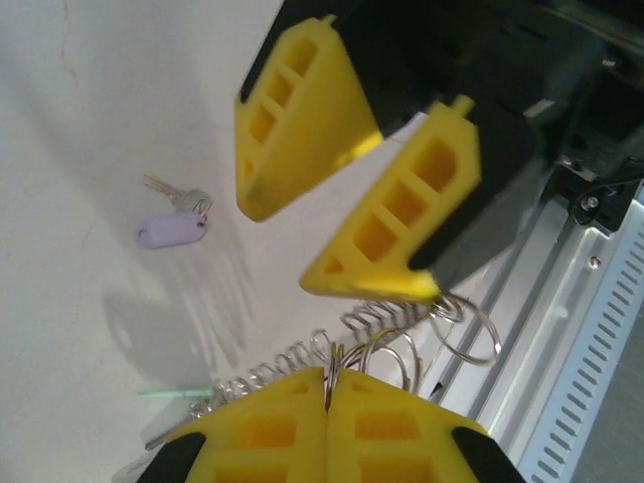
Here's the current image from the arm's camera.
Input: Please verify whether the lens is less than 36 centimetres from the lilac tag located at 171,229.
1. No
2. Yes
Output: 2
